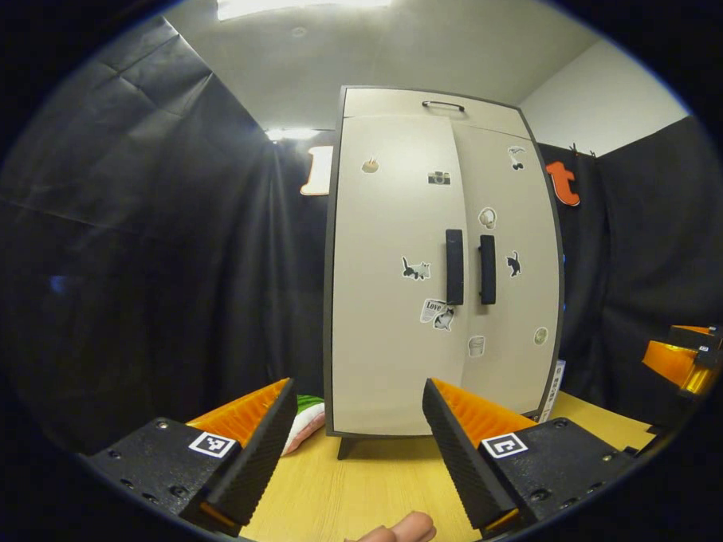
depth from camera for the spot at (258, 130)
The camera is 89.5 centimeters from the spot at (258, 130).
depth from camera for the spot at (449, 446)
The camera is 7.9 centimeters from the spot at (449, 446).
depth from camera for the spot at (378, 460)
The camera is 36.3 centimeters from the spot at (378, 460).
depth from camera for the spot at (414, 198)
The camera is 30.0 centimeters from the spot at (414, 198).
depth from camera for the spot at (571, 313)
The camera is 37.7 centimeters from the spot at (571, 313).
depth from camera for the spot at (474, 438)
The camera is 7.1 centimeters from the spot at (474, 438).
